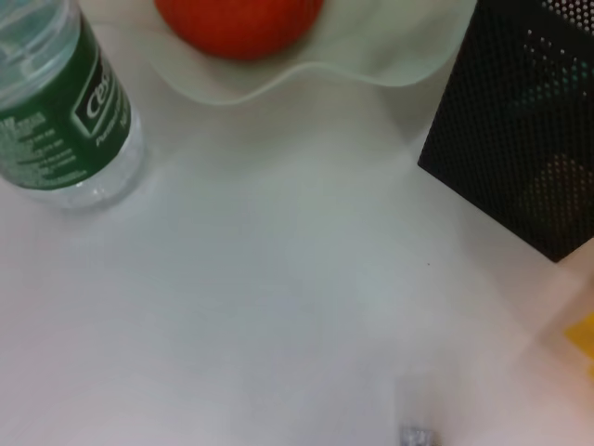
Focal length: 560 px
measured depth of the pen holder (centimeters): 18.1
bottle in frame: Yes.
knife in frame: No.
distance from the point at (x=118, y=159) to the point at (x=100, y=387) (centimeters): 8.8
